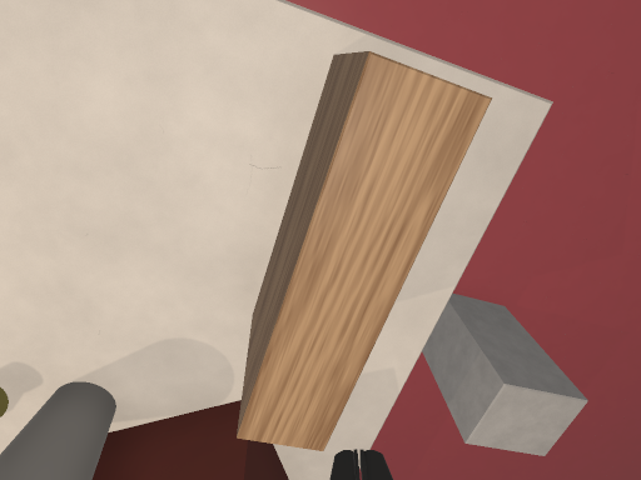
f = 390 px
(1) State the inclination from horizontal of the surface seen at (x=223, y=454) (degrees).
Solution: 90
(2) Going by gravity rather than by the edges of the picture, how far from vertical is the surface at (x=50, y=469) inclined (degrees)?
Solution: 6
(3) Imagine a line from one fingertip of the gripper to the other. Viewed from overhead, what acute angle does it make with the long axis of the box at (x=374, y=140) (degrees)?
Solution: 71
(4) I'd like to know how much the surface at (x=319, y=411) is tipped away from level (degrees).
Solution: 0
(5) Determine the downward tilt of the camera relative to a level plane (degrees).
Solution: 65
